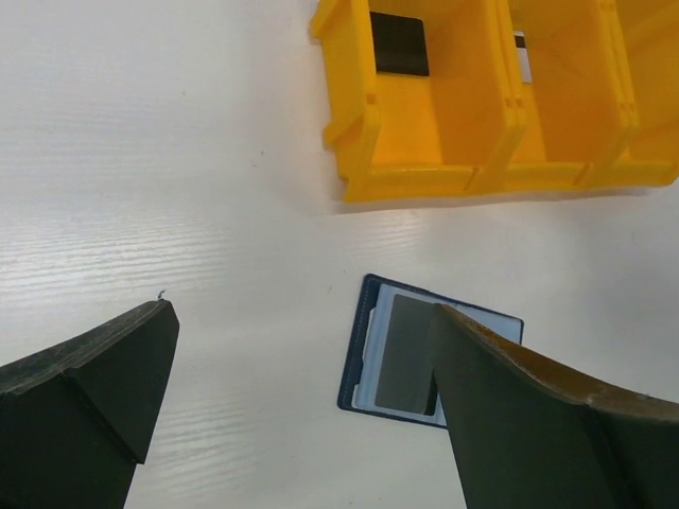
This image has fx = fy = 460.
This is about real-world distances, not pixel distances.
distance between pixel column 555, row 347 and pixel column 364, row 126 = 0.28 metres.
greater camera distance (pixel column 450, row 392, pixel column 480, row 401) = Pixel column 450, row 392.
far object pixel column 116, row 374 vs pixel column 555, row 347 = Pixel column 555, row 347.
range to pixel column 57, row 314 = 0.27 metres.
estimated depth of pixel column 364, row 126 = 0.29 metres.
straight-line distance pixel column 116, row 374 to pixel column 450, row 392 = 0.09 metres.
